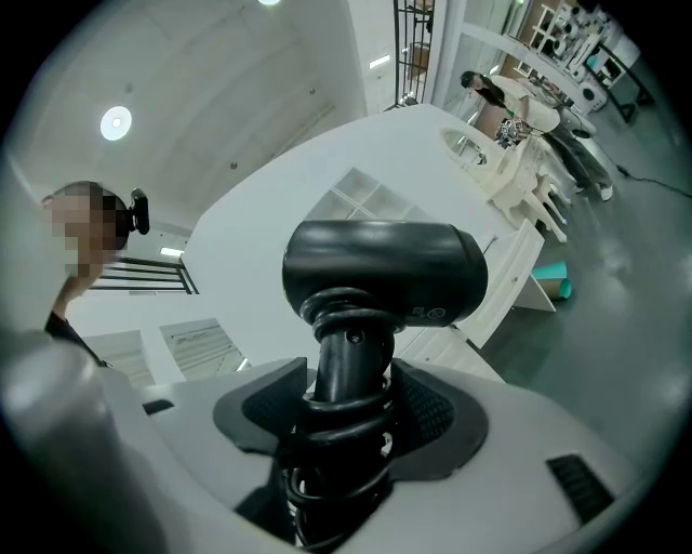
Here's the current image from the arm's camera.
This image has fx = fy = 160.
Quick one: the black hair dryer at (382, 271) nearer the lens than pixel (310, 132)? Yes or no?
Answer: Yes.
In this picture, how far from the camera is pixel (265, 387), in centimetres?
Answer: 6.0
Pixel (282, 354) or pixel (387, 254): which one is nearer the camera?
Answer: pixel (387, 254)
